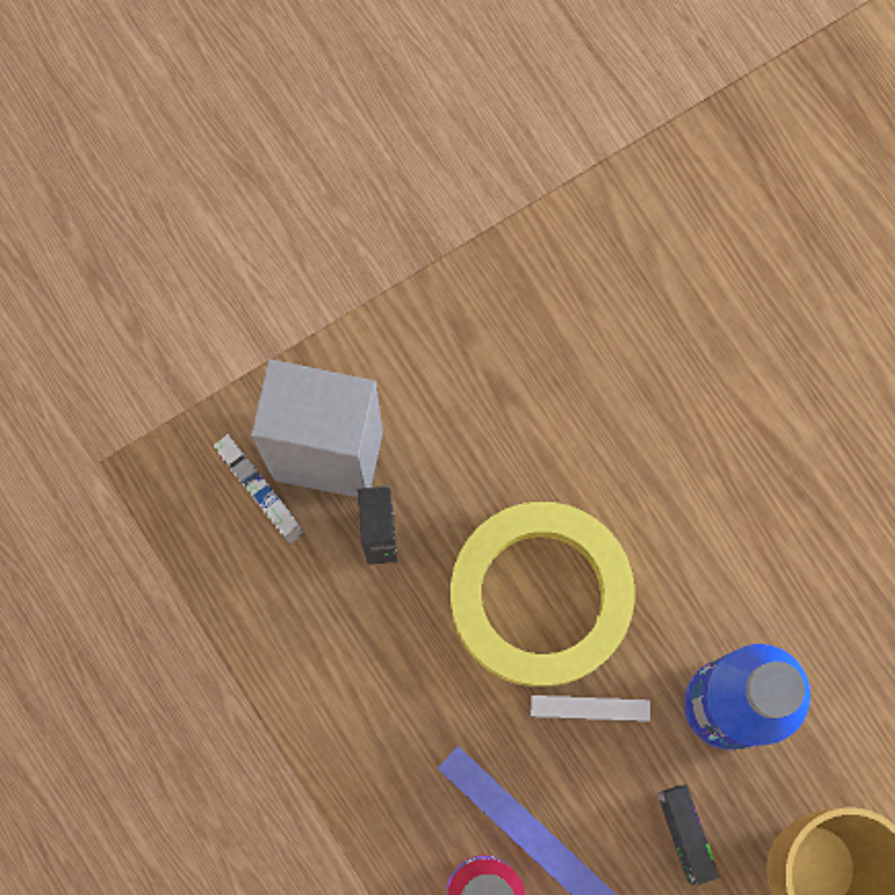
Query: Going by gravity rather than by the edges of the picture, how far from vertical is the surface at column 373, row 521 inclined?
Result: 90°
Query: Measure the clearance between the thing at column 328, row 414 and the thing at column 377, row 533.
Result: 0.3 inches
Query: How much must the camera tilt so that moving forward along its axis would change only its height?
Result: 12°
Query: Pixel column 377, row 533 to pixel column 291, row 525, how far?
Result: 3.0 inches
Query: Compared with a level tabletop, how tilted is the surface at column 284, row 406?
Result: 0°
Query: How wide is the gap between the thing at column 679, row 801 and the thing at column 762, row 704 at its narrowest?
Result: 1.2 inches
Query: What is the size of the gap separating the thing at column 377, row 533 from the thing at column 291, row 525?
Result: 1.5 inches
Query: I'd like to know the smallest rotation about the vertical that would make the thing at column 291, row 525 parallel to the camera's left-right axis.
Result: 52°
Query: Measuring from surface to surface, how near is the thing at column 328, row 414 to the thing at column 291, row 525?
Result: 0.2 inches
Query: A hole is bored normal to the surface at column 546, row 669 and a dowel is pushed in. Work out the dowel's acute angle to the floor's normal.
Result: 0°
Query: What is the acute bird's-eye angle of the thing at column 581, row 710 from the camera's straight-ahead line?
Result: 89°
